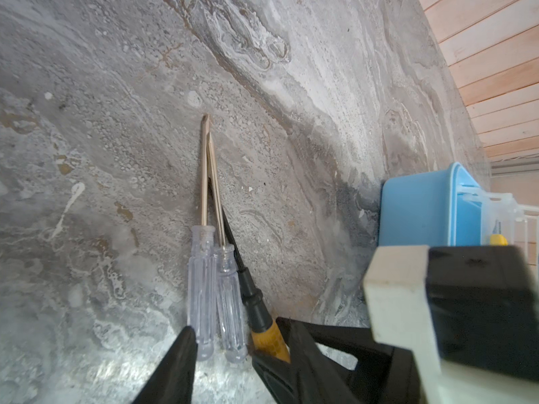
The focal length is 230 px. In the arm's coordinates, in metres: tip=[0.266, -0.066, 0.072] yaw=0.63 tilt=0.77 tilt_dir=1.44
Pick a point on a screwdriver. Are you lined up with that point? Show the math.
Screwdriver: pixel (200, 310)
Where the gripper would land if lowered straight down: (189, 301)
Error right in the image: about 0.006 m
Error up in the image: about -0.006 m
Image right, in the arm's axes = (cos(yaw), sin(yaw)) = (cos(0.63), sin(0.63)) = (0.808, 0.589)
Image up, in the arm's axes = (-sin(yaw), cos(yaw)) = (-0.589, 0.808)
Move = error right * image right + error up * image up = 0.006 * (0.808, 0.589) + (-0.006) * (-0.589, 0.808) = (0.008, -0.001) m
Goal = tip + move = (0.266, -0.066) + (0.008, -0.001) = (0.274, -0.067) m
Distance to move = sqrt(0.008^2 + (-0.001)^2) = 0.008 m
Lined up (within 0.02 m)? 0.008 < 0.02, so yes
